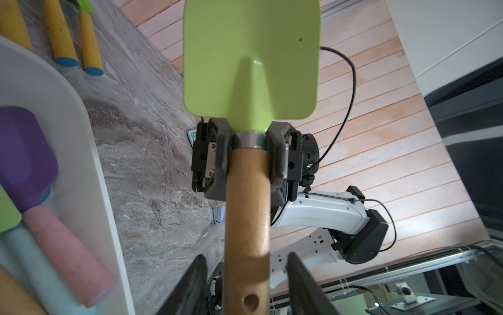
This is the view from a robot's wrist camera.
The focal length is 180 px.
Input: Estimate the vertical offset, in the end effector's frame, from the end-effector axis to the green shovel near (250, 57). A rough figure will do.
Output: You'd move 9 cm up.
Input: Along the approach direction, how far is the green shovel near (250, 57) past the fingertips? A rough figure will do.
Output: Close to 3 cm.
